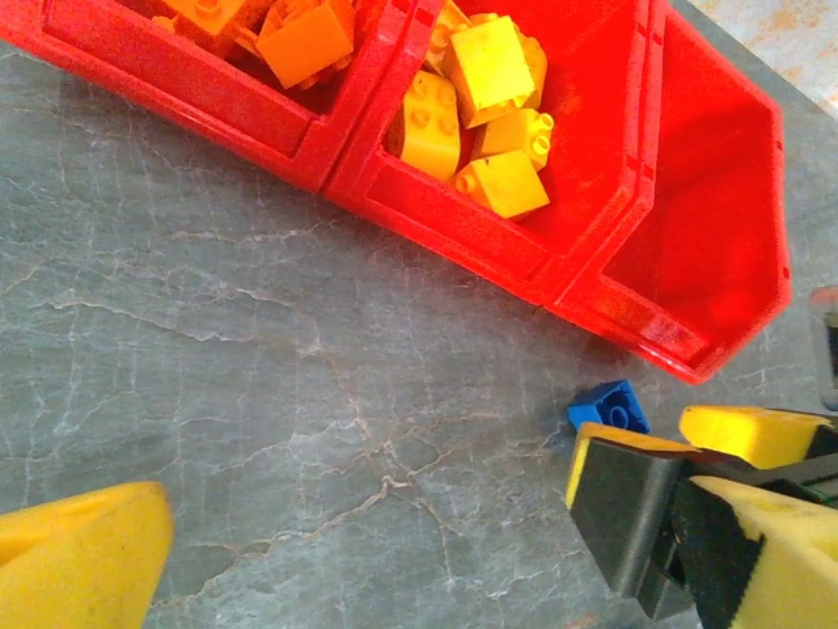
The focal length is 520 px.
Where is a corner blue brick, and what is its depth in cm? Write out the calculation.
Pixel: (612, 405)
Endpoints: (571, 403), (639, 407)
Size in pixels = √((639 − 571)² + (407 − 403)²) = 68 px
Actual size ≈ 3.7 cm
Depth = focal length × actual size ÷ size in pixels = 520 × 3.7 ÷ 68 = 28.3 cm
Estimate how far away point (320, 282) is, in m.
0.232
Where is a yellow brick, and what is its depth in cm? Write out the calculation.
Pixel: (525, 130)
Endpoints: (479, 129), (550, 142)
Size in pixels = √((550 − 479)² + (142 − 129)²) = 72 px
Actual size ≈ 4.0 cm
Depth = focal length × actual size ÷ size in pixels = 520 × 4.0 ÷ 72 = 28.9 cm
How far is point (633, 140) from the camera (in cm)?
23.7
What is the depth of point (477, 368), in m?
0.262
